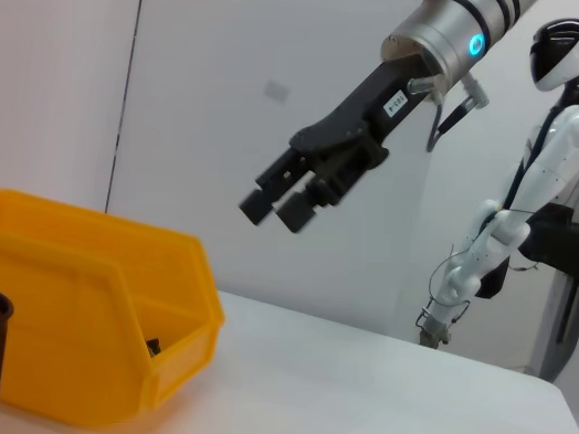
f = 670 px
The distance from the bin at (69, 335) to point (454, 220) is 214.1 cm.
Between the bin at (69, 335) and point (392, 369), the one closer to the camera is the bin at (69, 335).
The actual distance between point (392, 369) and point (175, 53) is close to 48.3 cm.
